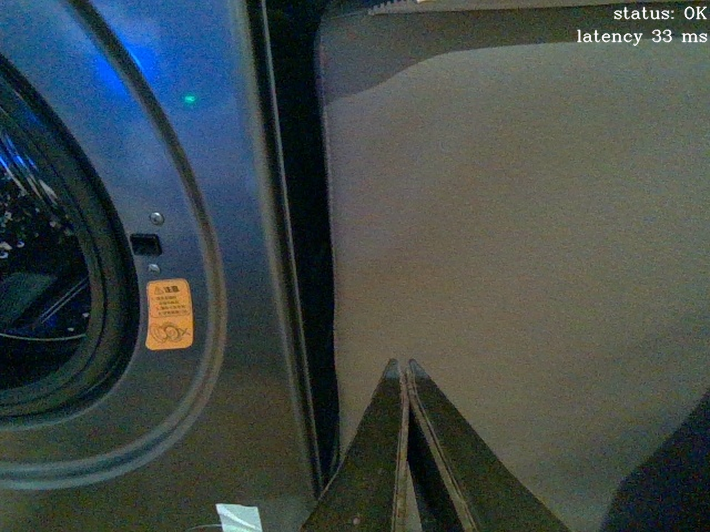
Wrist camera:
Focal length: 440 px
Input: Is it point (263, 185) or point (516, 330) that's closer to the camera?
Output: Point (263, 185).
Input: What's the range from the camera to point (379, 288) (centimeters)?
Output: 30.1 cm.
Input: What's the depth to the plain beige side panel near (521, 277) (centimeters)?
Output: 28.7 cm.
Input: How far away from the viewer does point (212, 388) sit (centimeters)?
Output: 33.2 cm.
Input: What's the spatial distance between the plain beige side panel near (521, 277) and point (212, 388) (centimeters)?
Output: 23.6 cm.
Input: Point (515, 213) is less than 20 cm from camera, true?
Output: No.
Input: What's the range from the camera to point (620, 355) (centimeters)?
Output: 31.0 cm.
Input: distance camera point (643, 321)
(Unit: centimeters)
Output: 29.6 cm.
